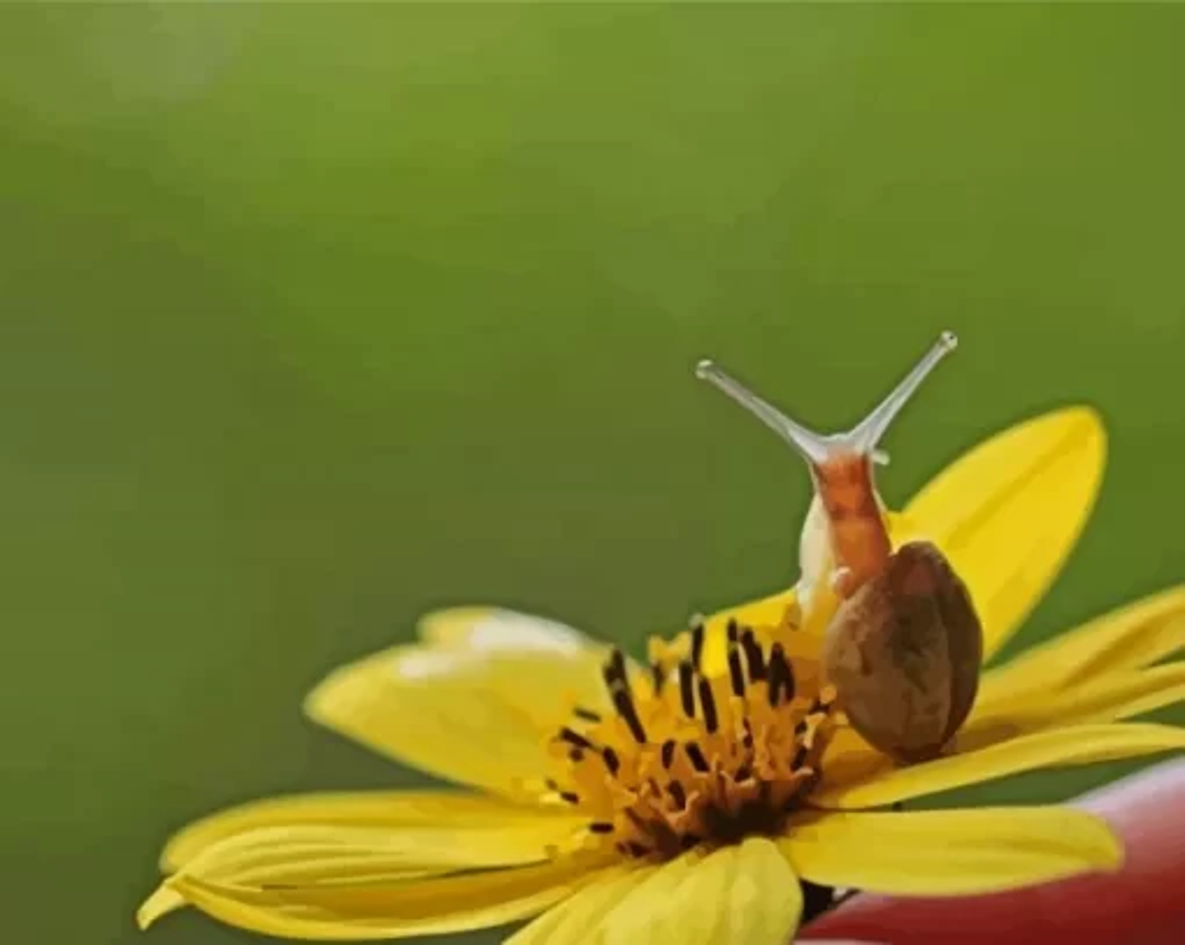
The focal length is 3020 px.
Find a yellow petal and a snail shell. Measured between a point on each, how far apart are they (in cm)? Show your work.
Yellow petal: at (358, 839), depth ≈ 10.7 cm
Snail shell: at (907, 653), depth ≈ 10.1 cm
Offset in the image plane ≈ 2.0 cm
Depth offset = 10.7 − 10.1 = 0.6 cm
Straight-line distance = √(offset in the image plane² + depth offset²) = √(2.0² + 0.6²) = 2.1 cm
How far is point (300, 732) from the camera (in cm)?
12.1
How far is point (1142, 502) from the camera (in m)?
0.120
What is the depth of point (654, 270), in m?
0.125
